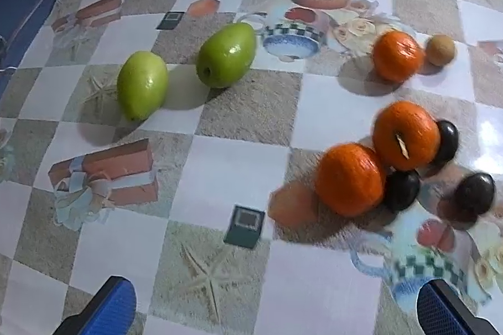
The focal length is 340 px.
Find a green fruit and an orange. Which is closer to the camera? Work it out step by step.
Green fruit: at (226, 56), depth ≈ 21.2 cm
Orange: at (349, 181), depth ≈ 17.1 cm
Depths: 17.1 < 21.2
Answer: orange
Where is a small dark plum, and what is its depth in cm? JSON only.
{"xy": [401, 188], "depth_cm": 18.1}
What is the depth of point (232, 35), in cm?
21.8
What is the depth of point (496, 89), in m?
0.221
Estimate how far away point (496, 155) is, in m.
0.203
